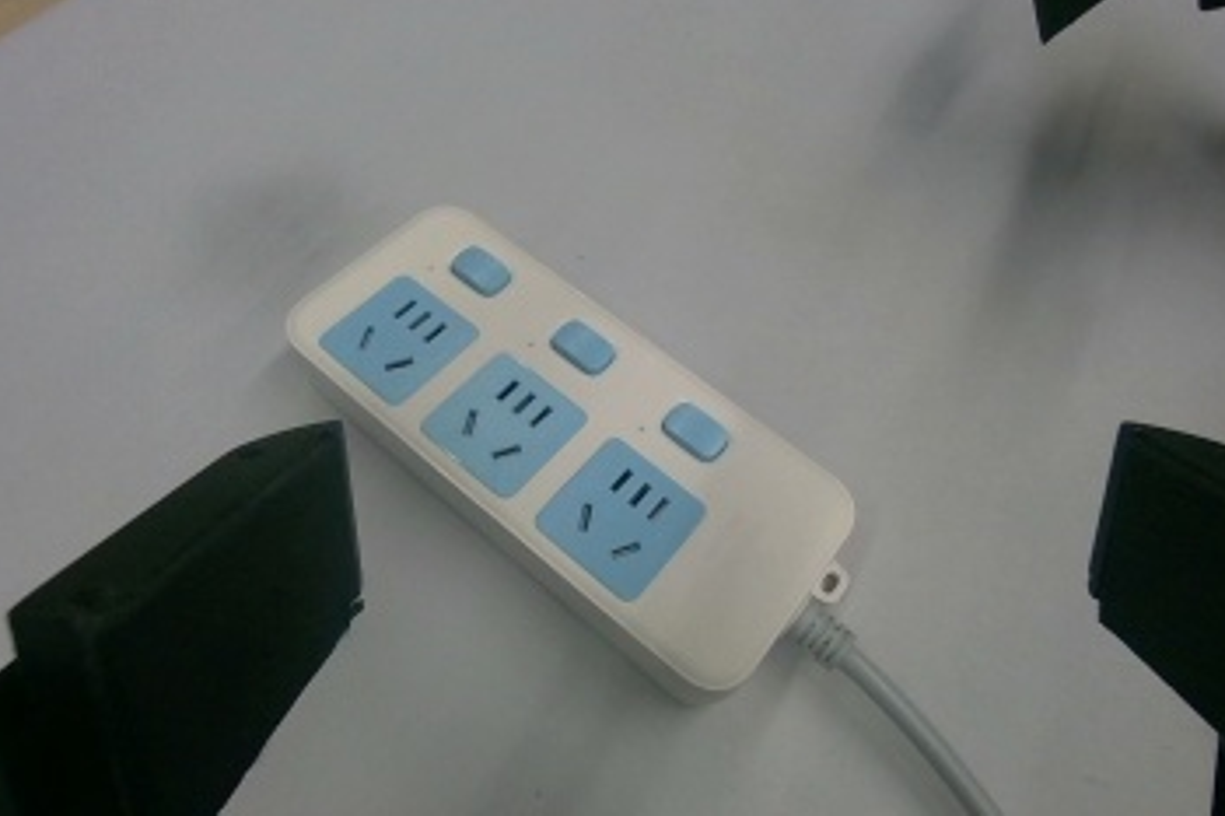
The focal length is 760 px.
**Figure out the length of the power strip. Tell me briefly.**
In real life, the power strip is about 16.6 cm long.

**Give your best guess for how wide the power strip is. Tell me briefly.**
The power strip measures 7.2 cm across.

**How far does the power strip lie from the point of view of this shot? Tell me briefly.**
From the viewpoint of this photo, the power strip is 20.3 cm away.

